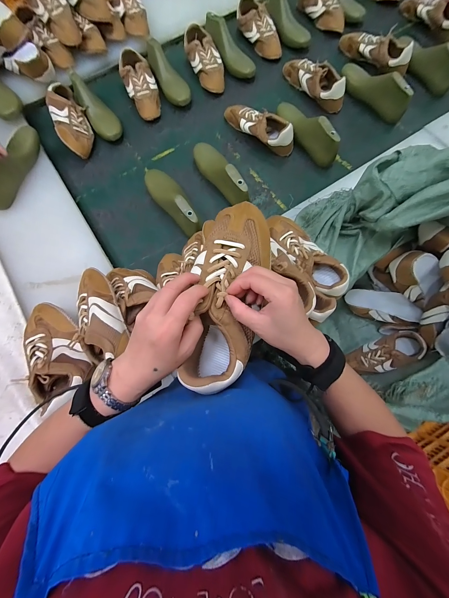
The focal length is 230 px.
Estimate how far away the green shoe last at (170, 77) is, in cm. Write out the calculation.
Edges: (147, 40), (189, 104)
Real size parallel to the image plane ≈ 26.0 cm
Size in the image = √((189 - 147)² + (104 - 40)²) = 77 px
Depth = focal length × real size / size in the image = 230 × 26.0 / 77 = 77.7 cm
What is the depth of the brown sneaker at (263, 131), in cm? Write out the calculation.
Edges: (226, 108), (292, 149)
Real size parallel to the image plane ≈ 24.9 cm
Size in the image = √((292 - 226)² + (149 - 108)²) = 78 px
Depth = focal length × real size / size in the image = 230 × 24.9 / 78 = 73.4 cm
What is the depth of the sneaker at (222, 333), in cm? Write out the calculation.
Edges: (245, 201), (201, 394)
Real size parallel to the image plane ≈ 26.0 cm
Size in the image = √((245 - 201)² + (394 - 201)²) = 198 px
Depth = focal length × real size / size in the image = 230 × 26.0 / 198 = 30.2 cm
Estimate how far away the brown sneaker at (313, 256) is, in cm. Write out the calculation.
Edges: (269, 217), (345, 293)
Real size parallel to the image plane ≈ 26.2 cm
Size in the image = √((345 - 269)² + (293 - 217)²) = 107 px
Depth = focal length × real size / size in the image = 230 × 26.2 / 107 = 56.3 cm
